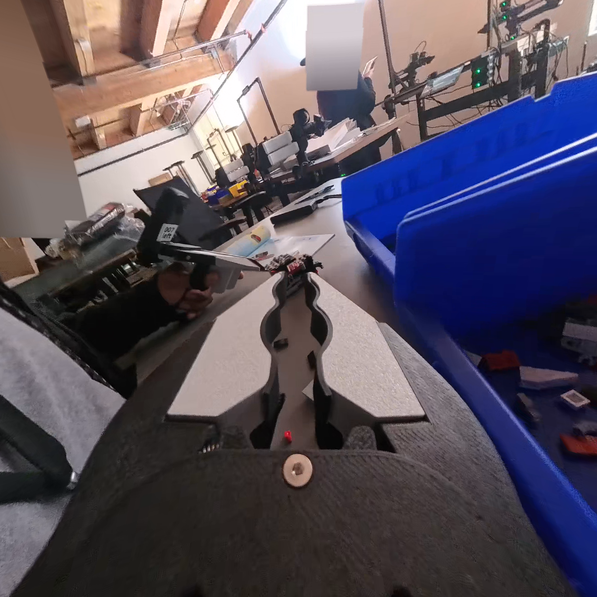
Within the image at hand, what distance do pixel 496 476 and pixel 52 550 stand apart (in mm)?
86

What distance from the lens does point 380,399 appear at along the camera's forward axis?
0.227 feet

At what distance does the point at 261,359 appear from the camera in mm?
80

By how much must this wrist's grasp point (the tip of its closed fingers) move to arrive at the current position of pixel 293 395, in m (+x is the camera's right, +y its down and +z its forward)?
(-0.003, 0.098, 0.062)

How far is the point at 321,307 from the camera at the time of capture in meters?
0.105

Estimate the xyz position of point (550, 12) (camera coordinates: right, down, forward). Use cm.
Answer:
(227.8, -259.1, 226.7)

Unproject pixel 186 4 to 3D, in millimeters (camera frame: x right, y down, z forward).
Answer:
(-1840, -4840, 4123)

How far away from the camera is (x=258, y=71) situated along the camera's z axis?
4.838 meters

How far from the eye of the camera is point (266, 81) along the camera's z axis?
4.799 m

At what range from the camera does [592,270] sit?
166 mm

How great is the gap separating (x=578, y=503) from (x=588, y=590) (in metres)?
0.020

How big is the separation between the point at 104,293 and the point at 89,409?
2.625 metres

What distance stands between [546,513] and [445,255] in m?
0.130

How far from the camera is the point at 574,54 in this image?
2315 mm

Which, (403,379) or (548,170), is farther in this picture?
(548,170)

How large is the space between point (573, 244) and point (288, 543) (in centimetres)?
22.3

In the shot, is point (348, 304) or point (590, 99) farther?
point (590, 99)

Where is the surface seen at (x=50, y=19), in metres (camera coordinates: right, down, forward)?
(-3.178, -3.585, 3.214)

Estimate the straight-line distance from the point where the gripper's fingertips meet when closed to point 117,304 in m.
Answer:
0.358

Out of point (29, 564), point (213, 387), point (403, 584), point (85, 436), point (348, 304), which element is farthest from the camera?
point (85, 436)

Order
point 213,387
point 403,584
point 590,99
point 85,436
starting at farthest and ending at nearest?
point 590,99, point 85,436, point 213,387, point 403,584

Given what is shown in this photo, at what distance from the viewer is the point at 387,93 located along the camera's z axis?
3556 millimetres

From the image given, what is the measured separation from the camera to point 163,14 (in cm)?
363.6

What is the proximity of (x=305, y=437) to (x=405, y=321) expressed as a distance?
0.109m

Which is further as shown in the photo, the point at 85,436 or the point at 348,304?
the point at 85,436

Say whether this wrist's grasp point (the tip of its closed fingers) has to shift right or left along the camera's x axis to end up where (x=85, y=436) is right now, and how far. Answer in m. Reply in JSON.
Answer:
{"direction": "left", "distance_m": 0.181}

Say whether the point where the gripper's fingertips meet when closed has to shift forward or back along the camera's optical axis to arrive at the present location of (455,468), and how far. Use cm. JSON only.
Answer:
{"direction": "back", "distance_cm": 9.8}
